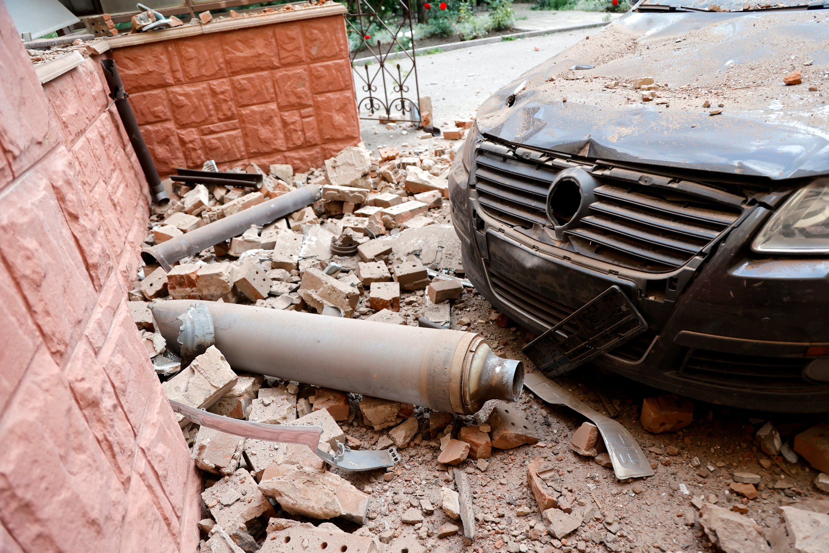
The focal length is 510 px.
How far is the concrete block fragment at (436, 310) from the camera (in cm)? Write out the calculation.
Opposite edges: (448, 299), (448, 327)
Physical span ≈ 18.4 cm
Apparent span = 327 - 299 = 28 px
Distance = focal length × physical span / apparent span = 510 × 18.4 / 28 = 335.1 cm
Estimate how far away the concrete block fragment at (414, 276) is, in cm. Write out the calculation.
Opposite edges: (394, 279), (429, 279)
Physical span ≈ 25.3 cm
Apparent span = 429 - 394 = 35 px
Distance = focal length × physical span / apparent span = 510 × 25.3 / 35 = 368.7 cm
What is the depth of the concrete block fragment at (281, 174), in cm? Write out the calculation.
Opposite edges: (269, 173), (293, 173)
Physical span ≈ 26.9 cm
Apparent span = 293 - 269 = 24 px
Distance = focal length × physical span / apparent span = 510 × 26.9 / 24 = 571.6 cm
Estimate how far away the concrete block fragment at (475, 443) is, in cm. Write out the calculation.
Opposite edges: (474, 425), (474, 459)
Physical span ≈ 16.2 cm
Apparent span = 459 - 425 = 34 px
Distance = focal length × physical span / apparent span = 510 × 16.2 / 34 = 243.0 cm
